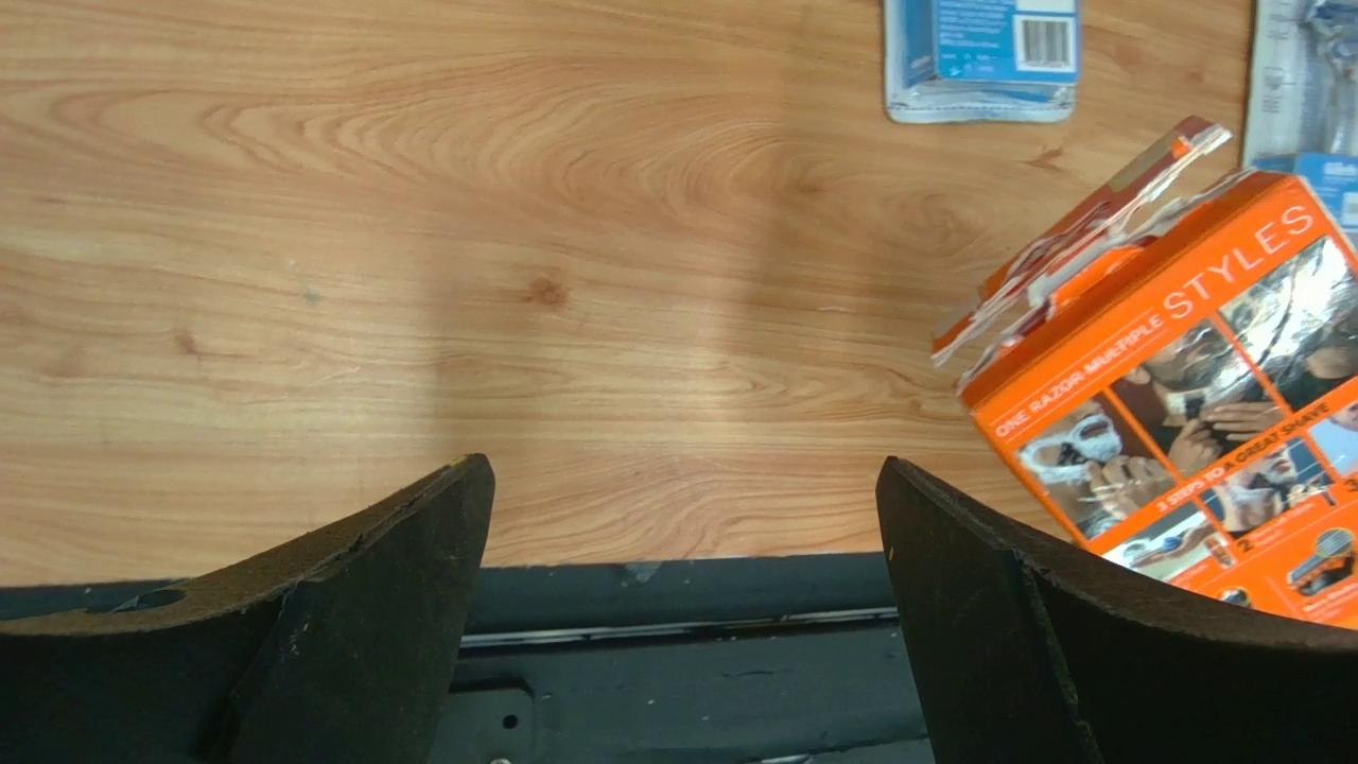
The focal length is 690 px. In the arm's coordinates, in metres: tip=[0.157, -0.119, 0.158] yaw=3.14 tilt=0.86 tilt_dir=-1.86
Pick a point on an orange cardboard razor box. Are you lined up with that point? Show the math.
Orange cardboard razor box: pixel (1158, 388)
Going straight down, the gripper lands at: (577, 410)
Gap right in the image ≈ 0.135 m
Gap up in the image ≈ 0.017 m
Image right, in the arm's axes = (cos(yaw), sin(yaw)) = (cos(3.14), sin(3.14)) = (-1.000, 0.002)
Image up, in the arm's axes = (-sin(yaw), cos(yaw)) = (-0.002, -1.000)
Move = gap right * image right + gap up * image up = 0.135 * (-1.000, 0.002) + 0.017 * (-0.002, -1.000) = (-0.135, -0.017) m
New position = tip + move = (0.157, -0.119) + (-0.135, -0.017) = (0.022, -0.136) m
Length of the move = sqrt((-0.135)^2 + (-0.017)^2) = 0.136 m
Lined up (within 0.02 m)? 0.136 >= 0.02, so no
